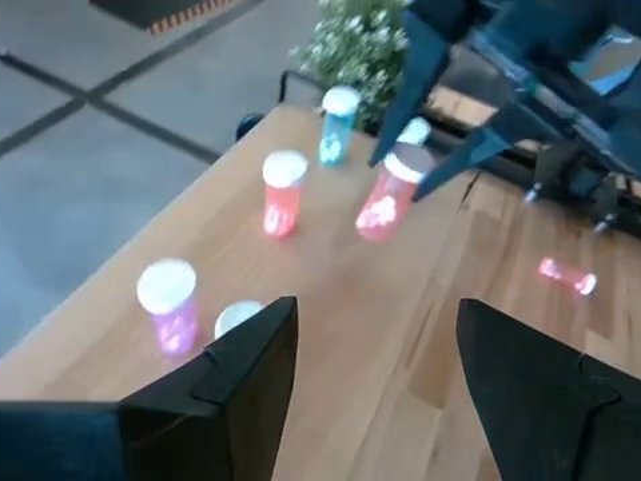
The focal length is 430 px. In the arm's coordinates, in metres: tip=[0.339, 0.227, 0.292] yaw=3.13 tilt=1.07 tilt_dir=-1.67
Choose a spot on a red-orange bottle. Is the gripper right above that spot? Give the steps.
Red-orange bottle: at (382, 201)
Going straight down, the gripper lands at: (316, 474)
Offset right in the picture ≈ 0.037 m
Offset up in the picture ≈ 0.181 m
Picture right, in the arm's axes = (cos(yaw), sin(yaw)) = (cos(3.13), sin(3.13)) = (-1.000, 0.012)
Picture up, in the arm's axes = (-sin(yaw), cos(yaw)) = (-0.012, -1.000)
Move = offset right × picture right + offset up × picture up = 0.037 × (-1.000, 0.012) + 0.181 × (-0.012, -1.000) = (-0.039, -0.181) m
Target = tip + move = (0.339, 0.227) + (-0.039, -0.181) = (0.300, 0.046) m
Distance to move = √((-0.039)² + (-0.181)²) = 0.185 m
Lined up (within 0.02 m)? 0.185 ≥ 0.02, so no
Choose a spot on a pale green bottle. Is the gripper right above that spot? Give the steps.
Pale green bottle: at (337, 123)
Going straight down, the gripper lands at: (316, 474)
Offset right in the picture ≈ -0.002 m
Offset up in the picture ≈ 0.244 m
Picture right, in the arm's axes = (cos(yaw), sin(yaw)) = (cos(3.13), sin(3.13)) = (-1.000, 0.012)
Picture up, in the arm's axes = (-sin(yaw), cos(yaw)) = (-0.012, -1.000)
Move = offset right × picture right + offset up × picture up = -0.002 × (-1.000, 0.012) + 0.244 × (-0.012, -1.000) = (-0.001, -0.244) m
Target = tip + move = (0.339, 0.227) + (-0.001, -0.244) = (0.338, -0.017) m
Distance to move = √((-0.001)² + (-0.244)²) = 0.244 m
Lined up (within 0.02 m)? 0.244 ≥ 0.02, so no
